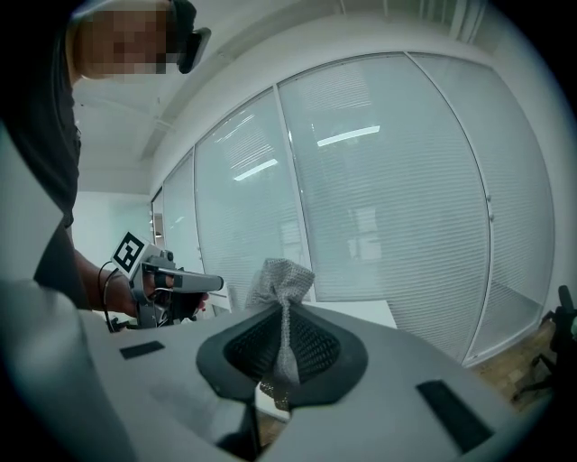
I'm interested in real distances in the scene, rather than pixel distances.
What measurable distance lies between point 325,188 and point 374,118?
48.9 centimetres

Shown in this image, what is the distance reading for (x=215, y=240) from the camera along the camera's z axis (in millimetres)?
1058

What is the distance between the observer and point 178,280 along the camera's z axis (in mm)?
161

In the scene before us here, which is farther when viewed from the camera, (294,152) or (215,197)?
(215,197)

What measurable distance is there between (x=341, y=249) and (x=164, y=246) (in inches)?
91.73

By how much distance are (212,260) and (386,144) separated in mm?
1467

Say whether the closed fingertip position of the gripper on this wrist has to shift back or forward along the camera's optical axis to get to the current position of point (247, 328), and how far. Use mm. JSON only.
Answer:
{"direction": "back", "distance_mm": 43}

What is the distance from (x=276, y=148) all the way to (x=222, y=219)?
664 mm

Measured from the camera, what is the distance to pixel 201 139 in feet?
3.693

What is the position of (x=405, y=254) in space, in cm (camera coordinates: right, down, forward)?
(55.9, 10.1, 53.4)

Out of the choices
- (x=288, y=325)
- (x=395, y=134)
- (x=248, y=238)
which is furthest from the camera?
(x=248, y=238)

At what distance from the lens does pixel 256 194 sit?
2.834 feet

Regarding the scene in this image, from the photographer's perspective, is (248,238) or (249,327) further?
(248,238)

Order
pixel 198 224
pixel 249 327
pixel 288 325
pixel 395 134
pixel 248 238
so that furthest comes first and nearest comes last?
1. pixel 198 224
2. pixel 248 238
3. pixel 395 134
4. pixel 288 325
5. pixel 249 327

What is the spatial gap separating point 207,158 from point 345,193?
4.089 feet

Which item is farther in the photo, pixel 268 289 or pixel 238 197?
pixel 238 197

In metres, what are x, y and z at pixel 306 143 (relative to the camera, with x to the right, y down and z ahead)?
(0.100, -0.526, 0.709)

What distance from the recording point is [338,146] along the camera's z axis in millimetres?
635

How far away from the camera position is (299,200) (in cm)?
74.2

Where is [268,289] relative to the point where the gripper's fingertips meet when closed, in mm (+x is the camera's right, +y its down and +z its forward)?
(-10, -6, 2)

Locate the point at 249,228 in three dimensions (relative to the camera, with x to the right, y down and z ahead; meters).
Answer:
(-0.270, -0.029, 0.906)

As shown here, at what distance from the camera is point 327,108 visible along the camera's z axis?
63.4cm

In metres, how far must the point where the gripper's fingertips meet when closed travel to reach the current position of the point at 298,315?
0.024

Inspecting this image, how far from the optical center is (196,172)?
1.160 meters

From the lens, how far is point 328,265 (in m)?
0.704

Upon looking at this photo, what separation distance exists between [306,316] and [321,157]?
0.778 meters

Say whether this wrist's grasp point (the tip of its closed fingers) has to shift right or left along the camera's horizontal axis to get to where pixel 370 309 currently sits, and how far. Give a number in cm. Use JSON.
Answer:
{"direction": "right", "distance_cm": 37.6}
